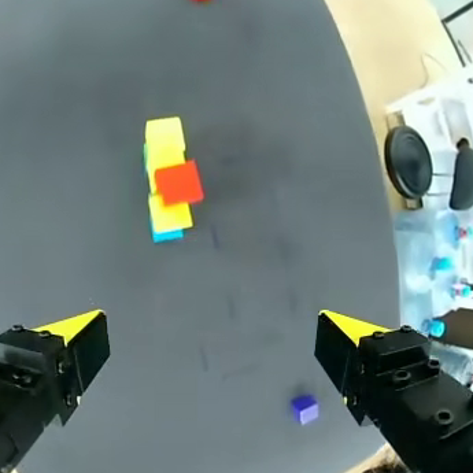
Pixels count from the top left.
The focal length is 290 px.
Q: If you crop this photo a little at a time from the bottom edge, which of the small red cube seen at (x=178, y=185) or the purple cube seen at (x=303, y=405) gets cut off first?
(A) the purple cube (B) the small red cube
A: A
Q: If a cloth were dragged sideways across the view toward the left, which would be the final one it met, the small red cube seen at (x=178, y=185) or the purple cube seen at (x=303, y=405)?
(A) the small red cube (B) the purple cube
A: A
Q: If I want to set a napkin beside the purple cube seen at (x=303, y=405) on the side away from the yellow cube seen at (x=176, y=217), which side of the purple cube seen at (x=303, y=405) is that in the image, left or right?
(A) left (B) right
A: B
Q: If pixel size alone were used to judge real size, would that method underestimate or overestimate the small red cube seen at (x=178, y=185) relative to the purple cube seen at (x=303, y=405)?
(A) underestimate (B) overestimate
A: B
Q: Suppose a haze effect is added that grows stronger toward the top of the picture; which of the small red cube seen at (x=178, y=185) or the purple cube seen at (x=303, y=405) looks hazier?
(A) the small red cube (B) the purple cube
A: A
